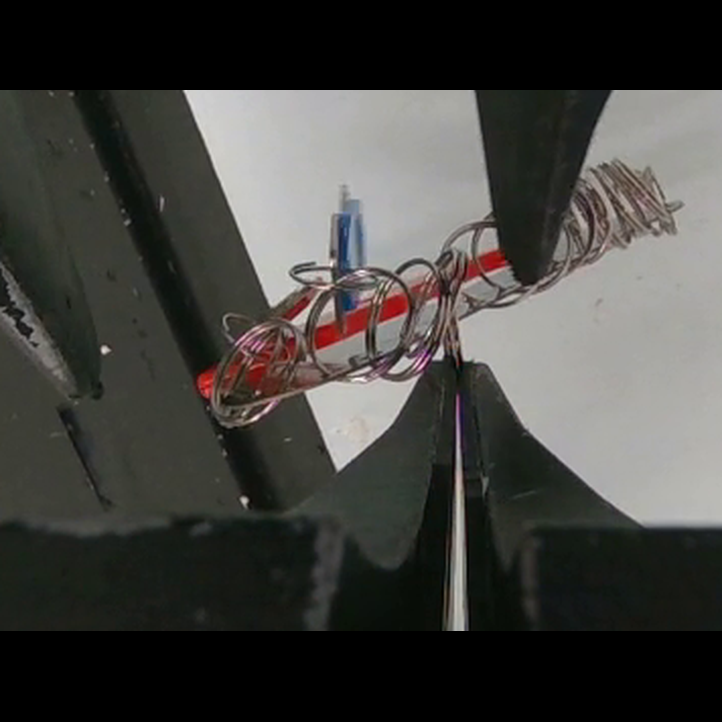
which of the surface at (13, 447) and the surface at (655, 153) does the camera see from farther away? Comparing how far the surface at (13, 447) and the surface at (655, 153) are from the camera, the farther is the surface at (13, 447).
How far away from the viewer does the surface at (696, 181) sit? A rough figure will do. The photo places the surface at (696, 181) at a depth of 12 inches.
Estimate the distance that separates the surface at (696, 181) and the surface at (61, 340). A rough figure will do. Between the surface at (696, 181) and the surface at (61, 340), the distance is 11 inches.
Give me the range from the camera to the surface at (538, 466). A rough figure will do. The camera's distance to the surface at (538, 466) comes out to 4 inches.
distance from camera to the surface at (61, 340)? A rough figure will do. The camera sees the surface at (61, 340) at a depth of 5 inches.
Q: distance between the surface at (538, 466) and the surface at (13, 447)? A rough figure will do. The distance separating the surface at (538, 466) and the surface at (13, 447) is roughly 13 inches.
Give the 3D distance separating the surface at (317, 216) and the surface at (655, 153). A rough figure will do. Straight-line distance, the surface at (317, 216) to the surface at (655, 153): 6 inches.
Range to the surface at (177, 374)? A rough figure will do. The distance between the lens and the surface at (177, 374) is 14 inches.
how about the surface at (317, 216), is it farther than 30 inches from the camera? no
